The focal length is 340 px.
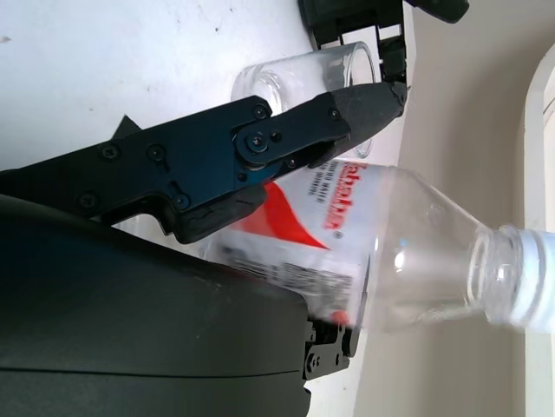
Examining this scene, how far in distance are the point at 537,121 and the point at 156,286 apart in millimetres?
843

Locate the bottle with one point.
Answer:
(390, 277)

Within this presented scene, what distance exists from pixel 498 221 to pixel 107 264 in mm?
793

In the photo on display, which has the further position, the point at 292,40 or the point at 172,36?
the point at 292,40

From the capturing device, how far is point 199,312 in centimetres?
6.8

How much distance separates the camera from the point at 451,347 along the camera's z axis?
1.980 ft

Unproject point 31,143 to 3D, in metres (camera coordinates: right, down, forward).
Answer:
(-0.099, -0.026, 0.132)

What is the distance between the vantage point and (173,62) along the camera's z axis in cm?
19.3

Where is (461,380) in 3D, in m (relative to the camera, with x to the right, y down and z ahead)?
(0.311, 0.300, 0.592)

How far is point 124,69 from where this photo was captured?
166 millimetres

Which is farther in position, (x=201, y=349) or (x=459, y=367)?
(x=459, y=367)

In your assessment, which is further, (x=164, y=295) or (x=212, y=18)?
(x=212, y=18)

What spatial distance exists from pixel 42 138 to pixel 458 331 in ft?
2.21

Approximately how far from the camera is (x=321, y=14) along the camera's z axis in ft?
1.02

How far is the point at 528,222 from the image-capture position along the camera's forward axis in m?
0.63

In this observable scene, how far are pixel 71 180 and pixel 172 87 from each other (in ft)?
0.47

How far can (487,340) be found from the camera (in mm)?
606

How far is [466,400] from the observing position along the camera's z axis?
0.58 m
